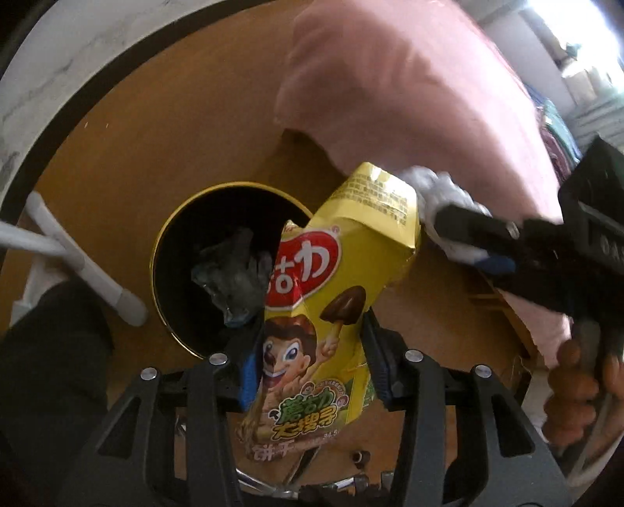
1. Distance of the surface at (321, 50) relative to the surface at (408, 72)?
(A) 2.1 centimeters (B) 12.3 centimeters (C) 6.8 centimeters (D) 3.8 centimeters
(B)
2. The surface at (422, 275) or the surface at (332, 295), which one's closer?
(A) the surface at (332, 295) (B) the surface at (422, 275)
(A)
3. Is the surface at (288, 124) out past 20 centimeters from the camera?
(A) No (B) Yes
(B)
